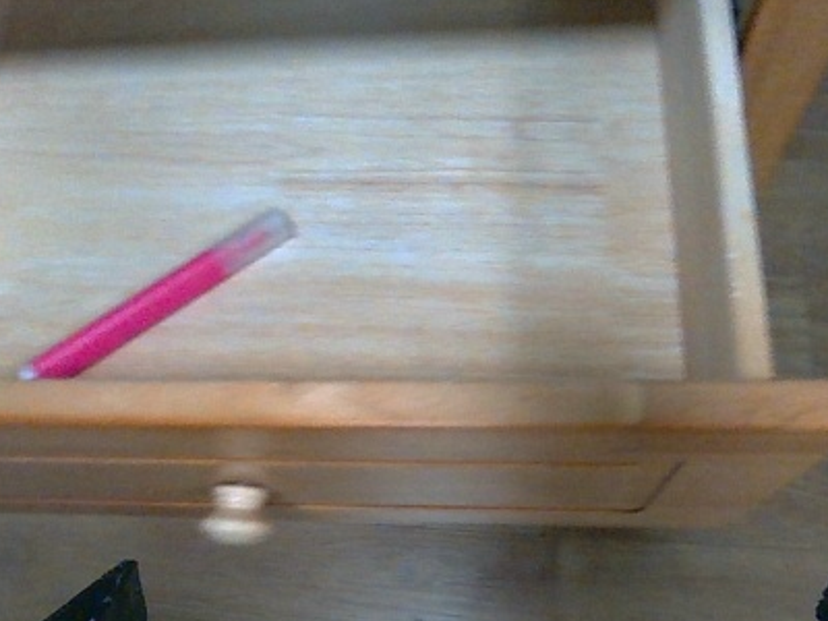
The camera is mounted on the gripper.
The straight-line distance between the gripper tips and the open drawer at <359, 435> is 14.0cm.
The straight-line distance between the gripper tips and the pink marker at <160, 297> is 29.0cm.
